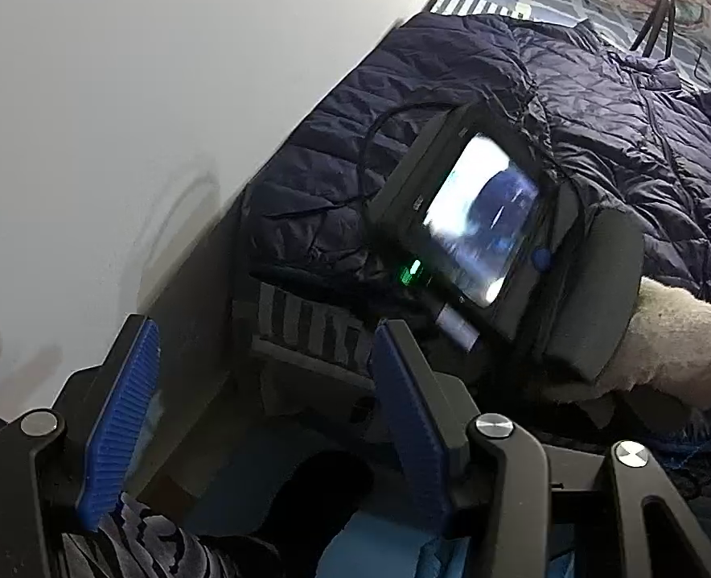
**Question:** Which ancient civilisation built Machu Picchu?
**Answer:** Machu Picchu was built by the Inca in the 15th century, so it is not truly ancient.

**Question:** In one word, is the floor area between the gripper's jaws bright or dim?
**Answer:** Dim

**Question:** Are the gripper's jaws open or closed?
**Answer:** The gripper's jaws are open.

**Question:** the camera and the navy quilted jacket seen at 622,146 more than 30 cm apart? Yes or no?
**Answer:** Yes.

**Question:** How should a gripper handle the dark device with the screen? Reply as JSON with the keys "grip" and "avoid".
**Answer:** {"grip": "hold the sides of the casing gently but firmly", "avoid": "pressing on the screen or pulling the cable"}

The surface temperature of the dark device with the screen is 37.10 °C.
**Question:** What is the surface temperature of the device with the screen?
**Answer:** The device's surface temperature is 37.10 °C.

